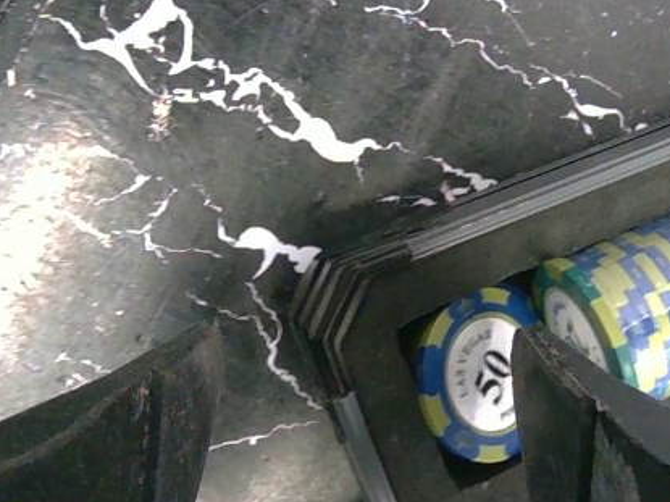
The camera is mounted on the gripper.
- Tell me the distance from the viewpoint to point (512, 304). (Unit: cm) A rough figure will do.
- 16 centimeters
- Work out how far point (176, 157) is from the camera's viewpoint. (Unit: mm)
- 189 millimeters
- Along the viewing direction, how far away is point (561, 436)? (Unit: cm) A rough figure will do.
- 10 centimeters
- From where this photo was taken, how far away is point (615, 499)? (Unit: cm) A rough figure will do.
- 8 centimeters
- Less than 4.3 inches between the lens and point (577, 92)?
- No
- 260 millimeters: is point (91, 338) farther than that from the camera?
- No
